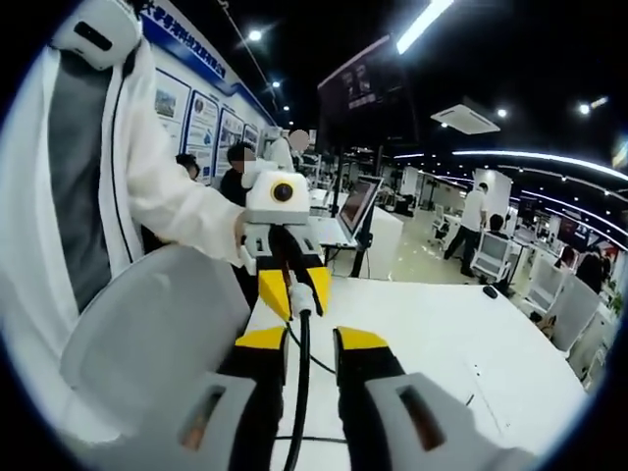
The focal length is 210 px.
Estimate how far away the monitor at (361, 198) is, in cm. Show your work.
Actual size ≈ 22.7 cm
Opposite edges: (345, 227), (374, 176)
Apparent size = √((374 − 345)² + (227 − 176)²) = 59 px
Depth = focal length × actual size / apparent size = 210 × 22.7 / 59 = 80.8 cm
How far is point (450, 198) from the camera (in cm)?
471.0
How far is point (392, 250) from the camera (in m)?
2.16
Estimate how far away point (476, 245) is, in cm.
268.0
